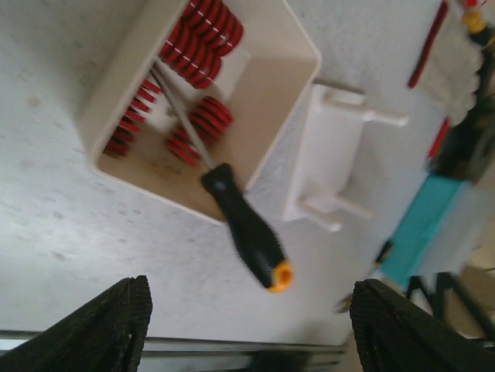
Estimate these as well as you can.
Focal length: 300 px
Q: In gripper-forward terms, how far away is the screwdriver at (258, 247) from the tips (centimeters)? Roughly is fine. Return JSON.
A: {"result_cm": 9}
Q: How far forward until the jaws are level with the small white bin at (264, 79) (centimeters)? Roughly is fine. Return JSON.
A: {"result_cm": 20}
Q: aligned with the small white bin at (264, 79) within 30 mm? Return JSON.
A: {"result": false}
